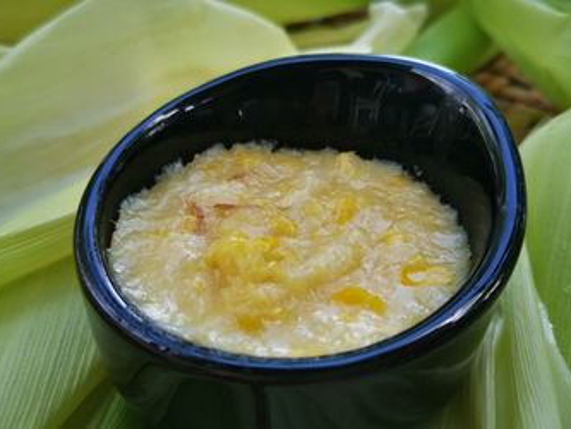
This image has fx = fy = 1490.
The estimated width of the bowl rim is 0.095 meters.
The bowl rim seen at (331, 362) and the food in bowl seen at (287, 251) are 0.040 meters apart.
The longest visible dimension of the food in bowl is 0.082 meters.
